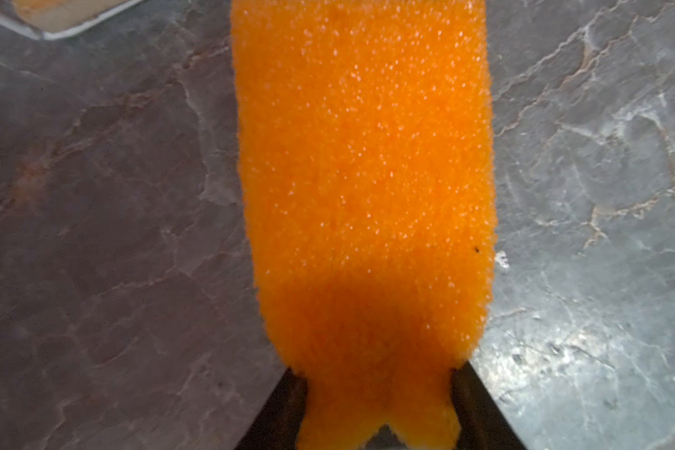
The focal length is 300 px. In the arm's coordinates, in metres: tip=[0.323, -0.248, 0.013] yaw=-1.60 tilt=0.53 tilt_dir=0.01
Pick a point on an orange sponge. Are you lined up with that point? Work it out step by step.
Orange sponge: at (361, 151)
Going straight down, the gripper lands at: (376, 360)
Offset right in the picture ≈ -0.004 m
Offset up in the picture ≈ 0.059 m
Picture right, in the arm's axes = (cos(yaw), sin(yaw)) = (cos(-1.60), sin(-1.60)) = (-0.029, -1.000)
Picture up, in the arm's axes = (-sin(yaw), cos(yaw)) = (1.000, -0.029)
Move = offset right · picture right + offset up · picture up = -0.004 · (-0.029, -1.000) + 0.059 · (1.000, -0.029) = (0.059, 0.002) m
Target = tip + move = (0.323, -0.248) + (0.059, 0.002) = (0.382, -0.246) m
Distance to move = √(0.059² + 0.002²) = 0.059 m
Lined up (within 0.02 m)? 0.059 ≥ 0.02, so no
